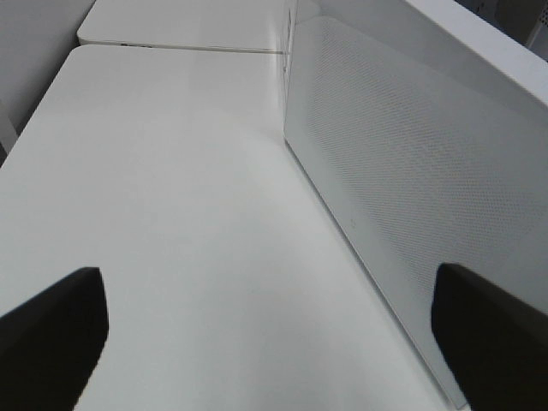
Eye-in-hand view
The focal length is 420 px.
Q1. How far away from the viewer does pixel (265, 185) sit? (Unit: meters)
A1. About 0.477 meters

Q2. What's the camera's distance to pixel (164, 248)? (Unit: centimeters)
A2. About 41.4 centimeters

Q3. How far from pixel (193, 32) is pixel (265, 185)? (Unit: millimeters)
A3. About 362 millimeters

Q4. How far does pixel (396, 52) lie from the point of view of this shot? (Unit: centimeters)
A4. About 29.1 centimeters

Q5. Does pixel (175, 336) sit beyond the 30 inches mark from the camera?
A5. No

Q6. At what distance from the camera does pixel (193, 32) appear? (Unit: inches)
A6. About 27.7 inches

